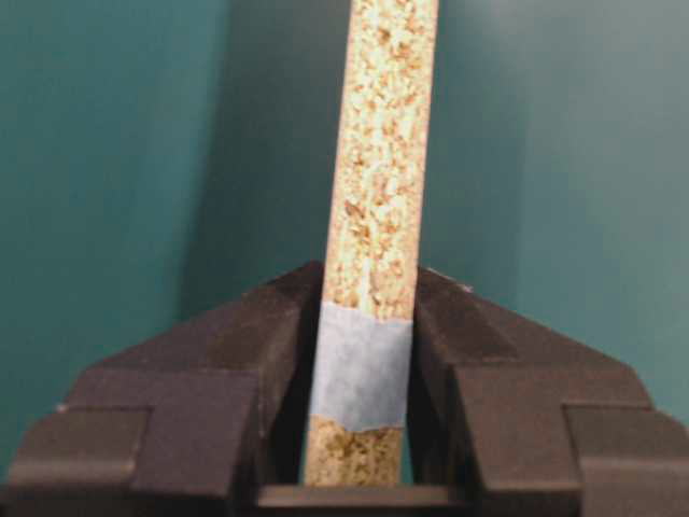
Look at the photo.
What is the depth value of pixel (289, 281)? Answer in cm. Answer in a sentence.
Looking through the camera, pixel (289, 281) is about 12.5 centimeters away.
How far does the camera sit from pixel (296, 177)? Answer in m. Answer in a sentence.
From the viewpoint of this photo, pixel (296, 177) is 0.179 meters away.
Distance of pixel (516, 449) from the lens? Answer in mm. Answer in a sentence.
Pixel (516, 449) lies at roughly 69 millimeters from the camera.
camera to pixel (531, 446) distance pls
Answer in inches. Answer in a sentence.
The camera sees pixel (531, 446) at a depth of 2.7 inches.
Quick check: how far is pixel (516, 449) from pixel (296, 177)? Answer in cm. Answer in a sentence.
The vector from pixel (516, 449) to pixel (296, 177) has a length of 12.1 centimeters.
